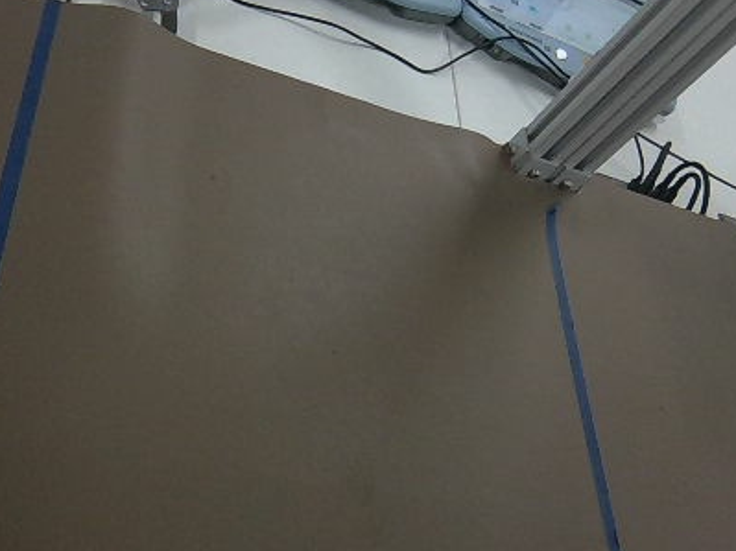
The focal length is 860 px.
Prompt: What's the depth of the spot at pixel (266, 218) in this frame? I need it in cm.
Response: Around 55.4 centimetres.

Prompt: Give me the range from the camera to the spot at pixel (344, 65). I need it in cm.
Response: Maybe 84.1 centimetres.

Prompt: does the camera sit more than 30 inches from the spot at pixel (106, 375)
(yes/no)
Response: No.

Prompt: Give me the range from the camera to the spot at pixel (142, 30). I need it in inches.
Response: Around 22.9 inches.

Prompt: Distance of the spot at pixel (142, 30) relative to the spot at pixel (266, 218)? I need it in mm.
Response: Estimated: 162 millimetres.

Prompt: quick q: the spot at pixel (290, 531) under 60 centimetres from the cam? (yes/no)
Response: Yes.

